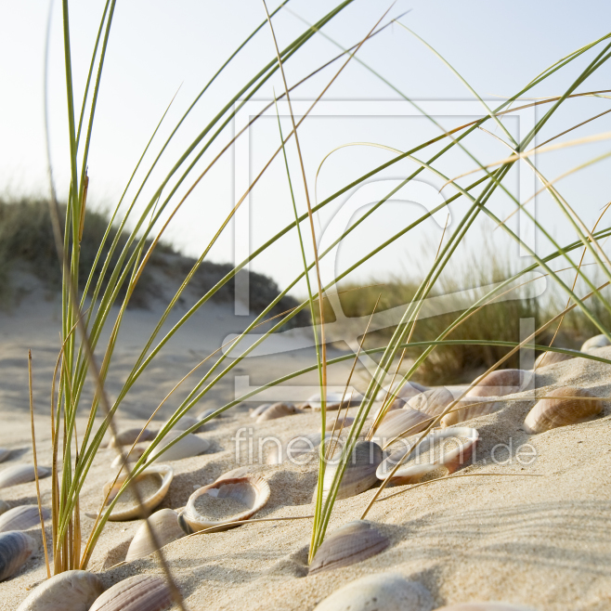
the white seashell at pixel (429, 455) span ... 1.9 in
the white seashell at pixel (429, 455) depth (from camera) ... 14.4 in
